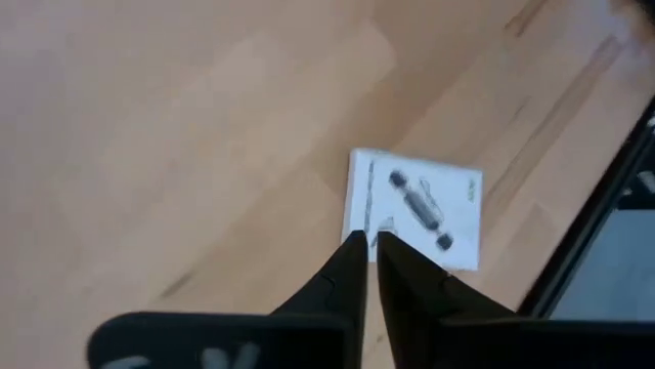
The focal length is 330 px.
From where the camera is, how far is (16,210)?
198 mm

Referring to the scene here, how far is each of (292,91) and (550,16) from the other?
0.300 metres

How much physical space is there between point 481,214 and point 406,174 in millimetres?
92

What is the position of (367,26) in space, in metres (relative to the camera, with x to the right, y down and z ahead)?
(0.032, -0.139, 0.284)

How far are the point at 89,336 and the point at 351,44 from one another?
0.280 meters

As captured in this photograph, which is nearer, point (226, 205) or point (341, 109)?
point (226, 205)

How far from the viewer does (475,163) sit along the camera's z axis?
11.95 inches

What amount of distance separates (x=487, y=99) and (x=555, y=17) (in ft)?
0.461

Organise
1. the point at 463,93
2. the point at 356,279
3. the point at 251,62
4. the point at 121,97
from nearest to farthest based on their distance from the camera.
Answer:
the point at 356,279 < the point at 121,97 < the point at 251,62 < the point at 463,93

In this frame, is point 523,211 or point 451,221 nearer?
point 451,221

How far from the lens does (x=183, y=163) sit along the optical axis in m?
0.229

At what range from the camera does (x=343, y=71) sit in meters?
0.273

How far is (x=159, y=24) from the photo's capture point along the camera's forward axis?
0.234 m

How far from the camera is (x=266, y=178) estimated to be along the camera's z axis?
0.805 ft

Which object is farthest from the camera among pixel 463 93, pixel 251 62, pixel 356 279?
pixel 463 93

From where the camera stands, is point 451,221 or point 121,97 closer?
point 121,97

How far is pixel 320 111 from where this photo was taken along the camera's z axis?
0.865ft

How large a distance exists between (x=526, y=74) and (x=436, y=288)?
1.141 feet

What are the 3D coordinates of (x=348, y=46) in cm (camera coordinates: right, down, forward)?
(1.5, -11.8, 27.7)

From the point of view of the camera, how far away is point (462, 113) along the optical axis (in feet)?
0.998

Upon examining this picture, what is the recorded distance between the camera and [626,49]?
0.383 m

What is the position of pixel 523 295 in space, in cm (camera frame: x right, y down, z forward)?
(17.9, 10.0, 30.6)

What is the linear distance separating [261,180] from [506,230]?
22.8cm
